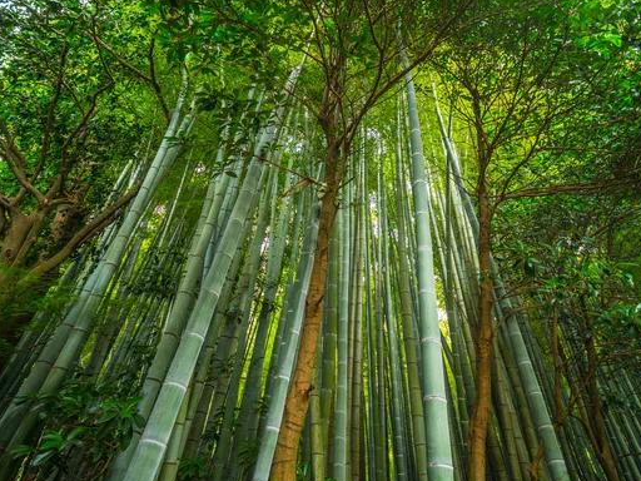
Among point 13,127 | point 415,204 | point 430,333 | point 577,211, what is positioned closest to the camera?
point 430,333

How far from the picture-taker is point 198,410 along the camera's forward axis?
103 inches

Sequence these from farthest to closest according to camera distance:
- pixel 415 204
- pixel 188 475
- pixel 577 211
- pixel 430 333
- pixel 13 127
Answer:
1. pixel 13 127
2. pixel 577 211
3. pixel 188 475
4. pixel 415 204
5. pixel 430 333

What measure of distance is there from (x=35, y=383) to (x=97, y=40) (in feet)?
8.75

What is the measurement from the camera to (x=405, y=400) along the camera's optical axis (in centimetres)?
409

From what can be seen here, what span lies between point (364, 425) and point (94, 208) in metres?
3.74

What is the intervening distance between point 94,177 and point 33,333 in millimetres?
1756

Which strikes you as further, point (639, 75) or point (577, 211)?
point (577, 211)

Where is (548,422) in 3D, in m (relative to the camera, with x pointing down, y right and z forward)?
(0.97, 1.23, 2.06)

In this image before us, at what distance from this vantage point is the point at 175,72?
4147 mm

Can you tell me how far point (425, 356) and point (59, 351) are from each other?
2117 millimetres

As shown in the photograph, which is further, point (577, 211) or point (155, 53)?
point (155, 53)

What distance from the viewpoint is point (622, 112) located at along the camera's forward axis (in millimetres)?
2617

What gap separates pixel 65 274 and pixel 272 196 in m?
2.32

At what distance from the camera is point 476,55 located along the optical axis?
112 inches

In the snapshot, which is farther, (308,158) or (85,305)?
(308,158)

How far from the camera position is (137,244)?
381 centimetres

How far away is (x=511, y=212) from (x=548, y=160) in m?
0.57

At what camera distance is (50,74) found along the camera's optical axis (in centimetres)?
377

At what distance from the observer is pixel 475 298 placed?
10.9 feet

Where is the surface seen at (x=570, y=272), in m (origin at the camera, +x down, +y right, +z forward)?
(0.19, 1.51, 2.30)

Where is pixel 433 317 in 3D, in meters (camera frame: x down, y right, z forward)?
(0.31, 0.45, 1.54)

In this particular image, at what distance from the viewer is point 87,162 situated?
4.21 metres
